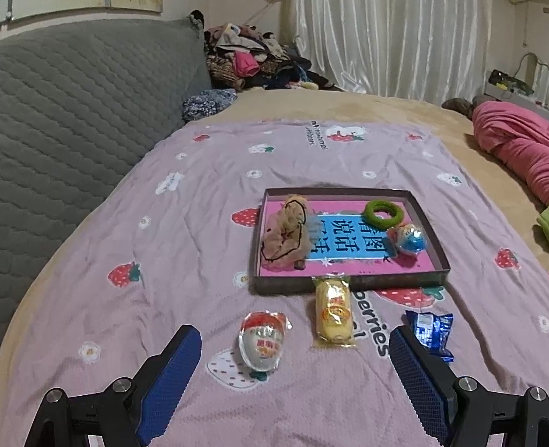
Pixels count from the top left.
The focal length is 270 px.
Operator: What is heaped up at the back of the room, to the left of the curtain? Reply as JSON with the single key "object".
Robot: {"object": "pile of clothes"}
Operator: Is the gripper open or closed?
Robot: It is open.
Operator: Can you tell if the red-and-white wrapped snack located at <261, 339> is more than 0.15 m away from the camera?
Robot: yes
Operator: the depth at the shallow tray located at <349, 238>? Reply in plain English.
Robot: I'd say 0.458 m.
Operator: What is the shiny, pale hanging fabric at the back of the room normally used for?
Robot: It is a curtain, normally used to cover a window and block light or give privacy.
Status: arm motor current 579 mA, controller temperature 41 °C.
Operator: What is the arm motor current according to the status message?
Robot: The arm motor current is 579 mA.
